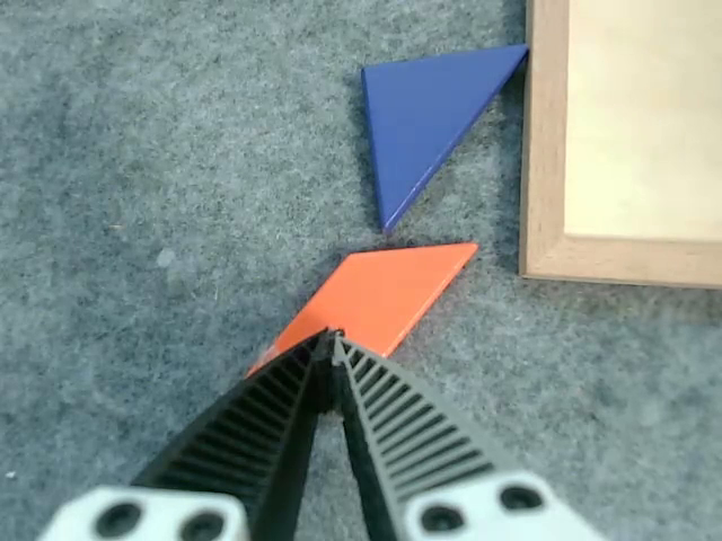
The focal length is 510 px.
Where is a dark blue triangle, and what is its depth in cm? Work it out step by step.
Pixel: (428, 113)
Edges: (365, 68), (458, 141)
Size in the image = √((458 - 365)² + (141 - 68)²) = 118 px
True size ≈ 3.3 cm
Distance from the camera = focal length × true size / size in the image = 510 × 3.3 / 118 = 14.3 cm
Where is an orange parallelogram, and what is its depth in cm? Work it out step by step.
Pixel: (388, 294)
Edges: (327, 279), (400, 341)
Size in the image = √((400 - 327)² + (341 - 279)²) = 96 px
True size ≈ 2.5 cm
Distance from the camera = focal length × true size / size in the image = 510 × 2.5 / 96 = 13.3 cm
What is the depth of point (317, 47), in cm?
15.5
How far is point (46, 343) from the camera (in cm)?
14.8
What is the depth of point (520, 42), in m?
0.149
